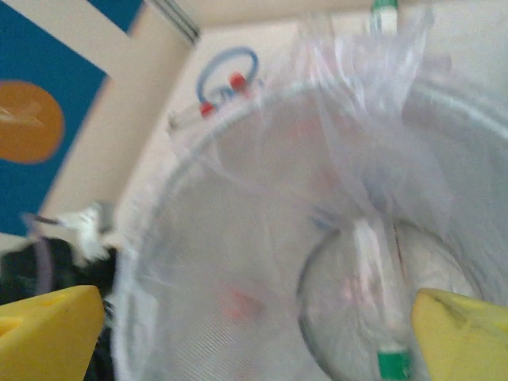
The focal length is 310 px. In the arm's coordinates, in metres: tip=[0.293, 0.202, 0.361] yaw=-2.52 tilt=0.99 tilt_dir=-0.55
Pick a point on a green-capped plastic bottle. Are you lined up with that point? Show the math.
Green-capped plastic bottle: at (382, 334)
Going straight down, the gripper lands at: (405, 321)
Offset right in the image ≈ -0.028 m
Offset up in the image ≈ -0.014 m
Image right, in the arm's axes = (cos(yaw), sin(yaw)) = (cos(-2.52), sin(-2.52)) = (-0.813, -0.582)
Image up, in the arm's axes = (-sin(yaw), cos(yaw)) = (0.582, -0.813)
Move = offset right · image right + offset up · image up = -0.028 · (-0.813, -0.582) + (-0.014) · (0.582, -0.813) = (0.015, 0.028) m
Target = tip + move = (0.293, 0.202) + (0.015, 0.028) = (0.308, 0.230) m
Length of the move = √(0.015² + 0.028²) = 0.032 m
Lined up (within 0.02 m)? 0.032 ≥ 0.02, so no
